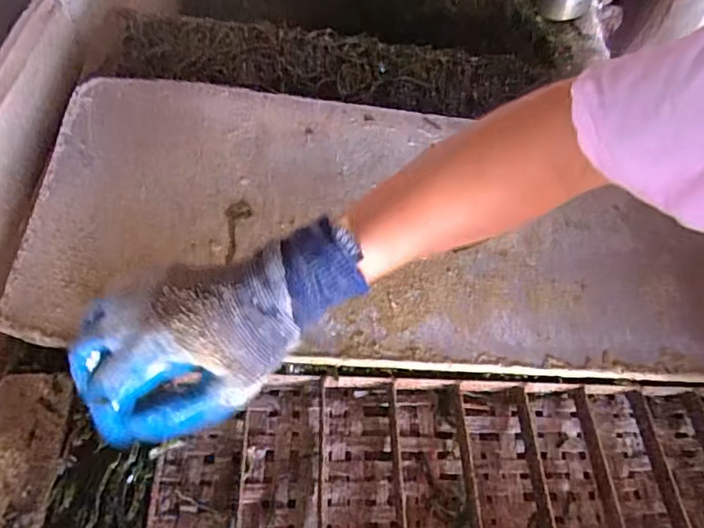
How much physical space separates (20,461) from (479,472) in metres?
0.343

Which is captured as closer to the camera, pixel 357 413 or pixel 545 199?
pixel 545 199

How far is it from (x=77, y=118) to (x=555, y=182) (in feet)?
1.430

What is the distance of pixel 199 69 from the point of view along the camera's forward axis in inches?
23.07

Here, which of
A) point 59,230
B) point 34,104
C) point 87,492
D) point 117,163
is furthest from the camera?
point 34,104

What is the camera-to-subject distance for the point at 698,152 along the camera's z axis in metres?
0.282

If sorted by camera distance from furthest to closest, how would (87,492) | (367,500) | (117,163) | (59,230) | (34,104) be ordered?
1. (34,104)
2. (117,163)
3. (59,230)
4. (367,500)
5. (87,492)

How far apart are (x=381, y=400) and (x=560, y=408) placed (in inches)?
6.70

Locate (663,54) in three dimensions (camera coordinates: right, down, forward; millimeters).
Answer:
(176, -117, 294)

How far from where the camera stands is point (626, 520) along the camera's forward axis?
1.426ft

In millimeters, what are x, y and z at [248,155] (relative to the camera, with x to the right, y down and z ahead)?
(-102, -107, 529)

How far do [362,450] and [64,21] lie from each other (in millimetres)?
569

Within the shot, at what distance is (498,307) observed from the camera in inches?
19.19

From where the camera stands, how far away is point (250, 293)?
310 mm

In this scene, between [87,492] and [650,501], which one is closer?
[87,492]

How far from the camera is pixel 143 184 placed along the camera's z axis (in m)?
0.495

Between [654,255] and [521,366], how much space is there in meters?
0.219

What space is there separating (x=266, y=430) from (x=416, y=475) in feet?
0.422

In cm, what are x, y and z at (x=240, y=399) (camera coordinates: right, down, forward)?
(-6.4, 7.9, 30.5)

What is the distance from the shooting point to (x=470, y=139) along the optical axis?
347 millimetres

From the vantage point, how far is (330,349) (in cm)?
43.9

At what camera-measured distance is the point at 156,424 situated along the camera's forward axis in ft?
0.988

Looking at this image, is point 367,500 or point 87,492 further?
point 367,500
